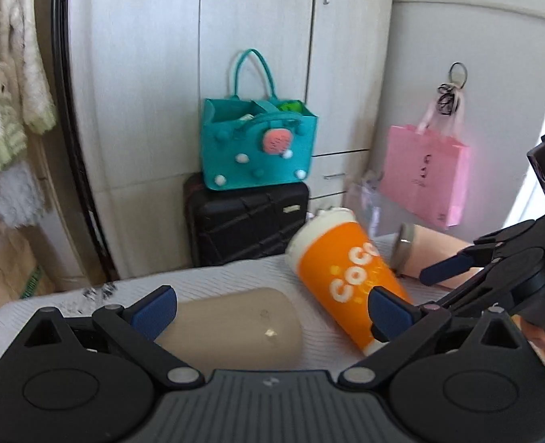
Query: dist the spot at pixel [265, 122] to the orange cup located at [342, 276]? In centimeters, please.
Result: Approximately 52.3 centimeters.
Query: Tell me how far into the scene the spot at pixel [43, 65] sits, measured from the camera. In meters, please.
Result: I'd say 0.508 meters.
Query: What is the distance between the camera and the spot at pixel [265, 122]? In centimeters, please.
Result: Depth: 68.7 centimeters.
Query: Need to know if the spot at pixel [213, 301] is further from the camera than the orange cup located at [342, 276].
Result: no
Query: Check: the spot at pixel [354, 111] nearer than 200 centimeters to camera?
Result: yes
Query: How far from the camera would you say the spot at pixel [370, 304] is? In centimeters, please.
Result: Somewhere near 13.8 centimeters.
